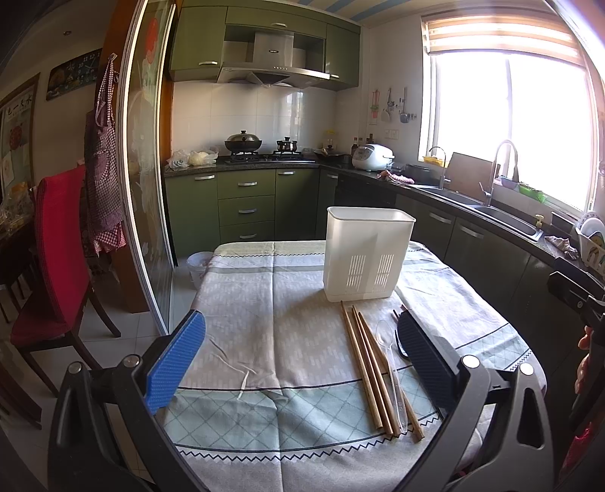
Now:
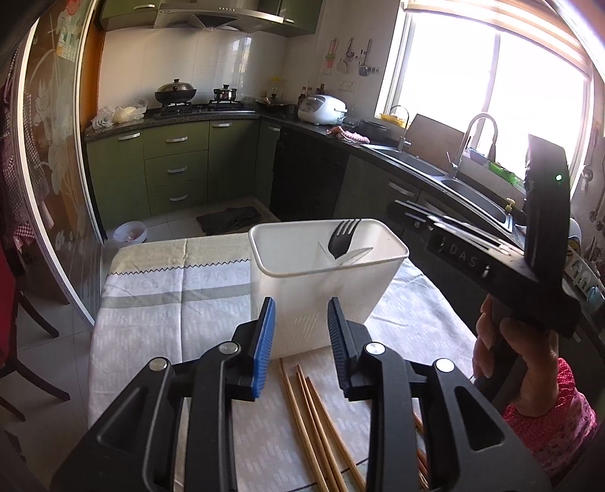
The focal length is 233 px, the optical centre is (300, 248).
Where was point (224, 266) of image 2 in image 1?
[303, 256]
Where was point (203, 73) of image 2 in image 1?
[264, 126]
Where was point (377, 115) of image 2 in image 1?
[420, 159]
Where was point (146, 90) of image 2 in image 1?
[215, 138]
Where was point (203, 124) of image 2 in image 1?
[270, 171]
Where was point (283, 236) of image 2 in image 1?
[344, 214]
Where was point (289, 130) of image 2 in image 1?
[345, 177]
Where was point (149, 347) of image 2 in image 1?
[248, 292]
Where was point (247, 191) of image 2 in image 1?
[310, 234]
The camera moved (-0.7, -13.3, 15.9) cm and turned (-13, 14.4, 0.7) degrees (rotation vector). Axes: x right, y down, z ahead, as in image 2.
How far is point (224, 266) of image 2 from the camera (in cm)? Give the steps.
Match in image 1: (303, 256)
Lens distortion: small
Corrected for the turn = (303, 256) rotated by (13, -14.4, -0.7) degrees = (242, 202)
Shift in y = 202 − 266 = -64 px
Pixels from centre = 202 − 248 = -46 px
Depth = (focal length × move down − pixels from centre × move ahead) / shift = (233 × (-13.3) − (-46) × 15.9) / (-64) = (-3098.9 − (-731.4)) / (-64) = -2367.5 / (-64) = 37.0 cm
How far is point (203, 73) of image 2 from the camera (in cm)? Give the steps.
Match in image 1: (264, 126)
Lens distortion: too large to triangulate
Depth ≈ 142.5 cm
